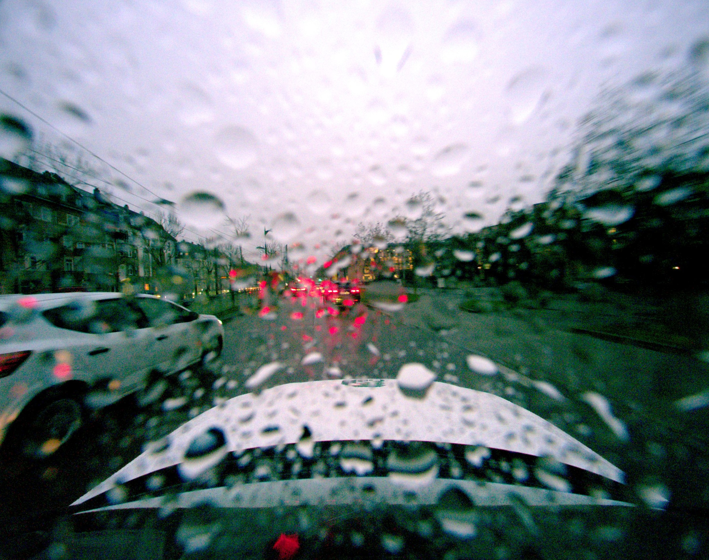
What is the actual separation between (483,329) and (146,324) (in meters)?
7.69

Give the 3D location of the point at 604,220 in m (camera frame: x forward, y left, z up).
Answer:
(16.17, -14.93, 3.49)

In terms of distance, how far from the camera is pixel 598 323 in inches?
283

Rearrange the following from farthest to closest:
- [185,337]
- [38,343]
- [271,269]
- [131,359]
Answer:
[271,269]
[185,337]
[131,359]
[38,343]

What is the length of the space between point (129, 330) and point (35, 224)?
19.2 meters

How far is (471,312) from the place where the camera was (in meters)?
10.8

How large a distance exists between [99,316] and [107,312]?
0.27 feet

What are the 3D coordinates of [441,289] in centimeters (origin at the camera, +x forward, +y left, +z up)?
(2445, -760, -104)

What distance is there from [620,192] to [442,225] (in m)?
13.1

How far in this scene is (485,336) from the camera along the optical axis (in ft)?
22.3

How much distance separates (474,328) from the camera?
7.78m

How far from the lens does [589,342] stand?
18.3ft

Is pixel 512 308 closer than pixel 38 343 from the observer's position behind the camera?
No

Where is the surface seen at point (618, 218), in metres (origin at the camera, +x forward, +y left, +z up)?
(15.29, -14.90, 3.40)

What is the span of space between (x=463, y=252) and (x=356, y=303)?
24765mm

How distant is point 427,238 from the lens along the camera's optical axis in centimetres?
2106

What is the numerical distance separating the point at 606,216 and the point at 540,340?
45.5ft

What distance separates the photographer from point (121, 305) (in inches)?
131

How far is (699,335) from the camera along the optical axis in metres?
5.40

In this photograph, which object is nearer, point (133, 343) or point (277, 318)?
point (133, 343)

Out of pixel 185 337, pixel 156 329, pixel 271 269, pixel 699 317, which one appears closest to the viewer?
pixel 156 329

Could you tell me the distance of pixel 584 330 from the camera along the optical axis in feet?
20.9

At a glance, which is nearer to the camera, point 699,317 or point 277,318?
point 699,317
